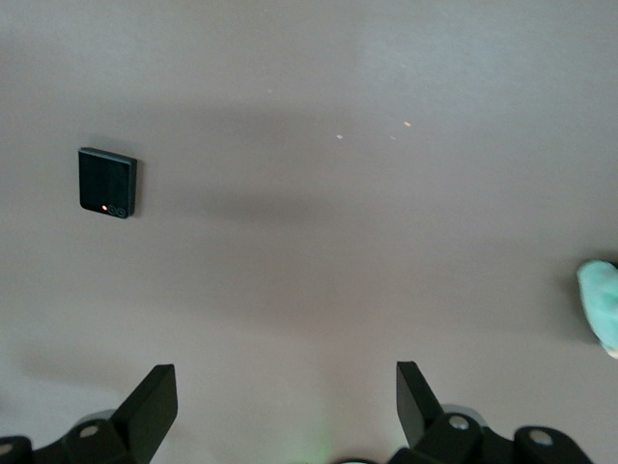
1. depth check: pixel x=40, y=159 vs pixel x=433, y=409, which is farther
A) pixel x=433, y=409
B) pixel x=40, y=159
B
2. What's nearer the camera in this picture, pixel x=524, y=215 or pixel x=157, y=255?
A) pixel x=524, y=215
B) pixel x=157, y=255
A
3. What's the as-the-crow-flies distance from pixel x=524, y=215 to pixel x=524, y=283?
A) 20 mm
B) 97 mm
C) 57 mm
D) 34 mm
B
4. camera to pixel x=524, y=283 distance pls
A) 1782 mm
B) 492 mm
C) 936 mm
B
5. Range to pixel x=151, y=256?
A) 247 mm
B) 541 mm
B
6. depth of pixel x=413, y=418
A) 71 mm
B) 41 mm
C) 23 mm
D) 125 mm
D
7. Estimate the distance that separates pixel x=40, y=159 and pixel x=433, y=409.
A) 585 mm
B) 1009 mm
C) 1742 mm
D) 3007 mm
A
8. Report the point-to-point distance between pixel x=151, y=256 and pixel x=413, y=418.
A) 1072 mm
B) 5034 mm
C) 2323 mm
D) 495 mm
D
